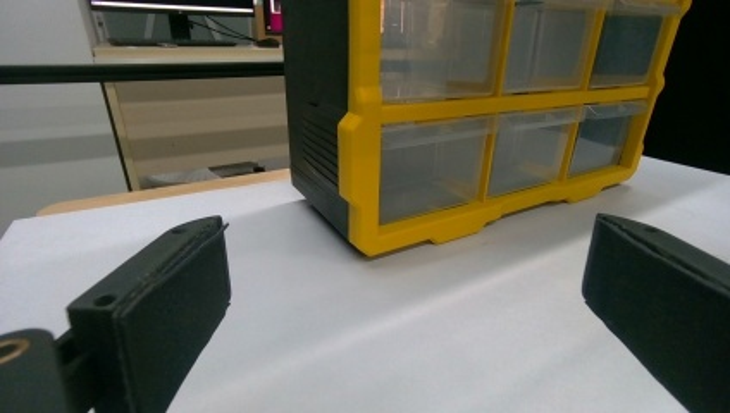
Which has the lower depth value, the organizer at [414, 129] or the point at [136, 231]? That's the organizer at [414, 129].
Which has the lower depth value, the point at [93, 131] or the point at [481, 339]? That's the point at [481, 339].
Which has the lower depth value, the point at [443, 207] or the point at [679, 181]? That's the point at [443, 207].
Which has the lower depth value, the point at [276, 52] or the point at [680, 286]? That's the point at [680, 286].
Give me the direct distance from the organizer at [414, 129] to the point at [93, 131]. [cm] About 123.4 centimetres apart.
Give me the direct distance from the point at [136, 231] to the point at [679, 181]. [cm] Just about 63.3 centimetres.
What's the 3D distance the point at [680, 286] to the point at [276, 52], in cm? About 149.6 centimetres, straight-line.
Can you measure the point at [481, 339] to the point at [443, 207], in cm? 13.2 centimetres or so.
